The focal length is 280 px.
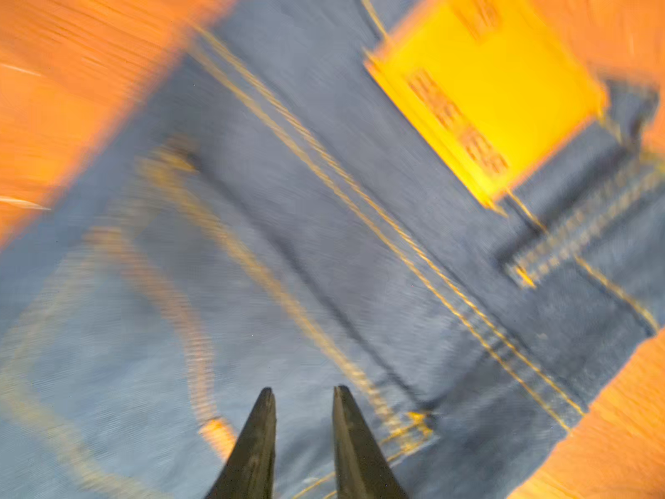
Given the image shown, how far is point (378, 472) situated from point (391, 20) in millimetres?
154

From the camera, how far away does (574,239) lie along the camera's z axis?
12.6 centimetres

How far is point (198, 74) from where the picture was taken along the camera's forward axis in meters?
0.131

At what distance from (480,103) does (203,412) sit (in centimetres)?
19.3

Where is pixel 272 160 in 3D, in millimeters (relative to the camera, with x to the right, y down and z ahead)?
(-29, -40, 130)

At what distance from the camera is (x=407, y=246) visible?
0.131 meters

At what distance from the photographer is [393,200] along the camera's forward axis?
0.130m

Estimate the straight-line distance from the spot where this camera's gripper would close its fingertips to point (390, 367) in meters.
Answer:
0.057

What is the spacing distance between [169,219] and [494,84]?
0.162 metres

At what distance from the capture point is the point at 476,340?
0.134 m

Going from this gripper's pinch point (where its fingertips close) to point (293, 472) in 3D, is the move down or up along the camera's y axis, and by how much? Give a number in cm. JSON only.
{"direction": "down", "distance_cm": 5.8}

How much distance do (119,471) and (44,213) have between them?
142mm

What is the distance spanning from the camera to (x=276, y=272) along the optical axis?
13.5 cm

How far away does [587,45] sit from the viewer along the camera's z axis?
0.128 metres

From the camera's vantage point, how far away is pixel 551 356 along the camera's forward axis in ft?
0.434

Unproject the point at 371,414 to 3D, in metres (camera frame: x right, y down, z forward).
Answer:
(0.018, 0.075, 0.140)

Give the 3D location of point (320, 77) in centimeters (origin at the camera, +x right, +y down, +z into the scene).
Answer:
(-0.6, -7.4, 12.7)

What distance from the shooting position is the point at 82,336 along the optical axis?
0.143 meters

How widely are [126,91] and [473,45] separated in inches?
6.60

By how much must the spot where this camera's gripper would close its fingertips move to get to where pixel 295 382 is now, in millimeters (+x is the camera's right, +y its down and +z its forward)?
(-9, 14, 46)

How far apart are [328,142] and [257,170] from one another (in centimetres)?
3.6

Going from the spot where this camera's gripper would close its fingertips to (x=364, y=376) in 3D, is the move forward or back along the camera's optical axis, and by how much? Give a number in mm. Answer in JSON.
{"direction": "forward", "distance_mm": 44}
